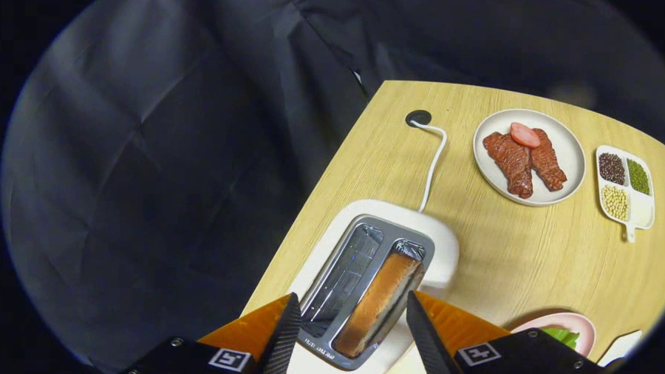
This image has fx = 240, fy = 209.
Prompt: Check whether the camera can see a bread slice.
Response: Yes

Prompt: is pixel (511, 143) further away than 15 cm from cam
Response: Yes

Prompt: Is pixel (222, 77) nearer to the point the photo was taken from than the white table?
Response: White table not visible

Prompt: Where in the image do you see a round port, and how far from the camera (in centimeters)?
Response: (418, 117), 47.9 cm

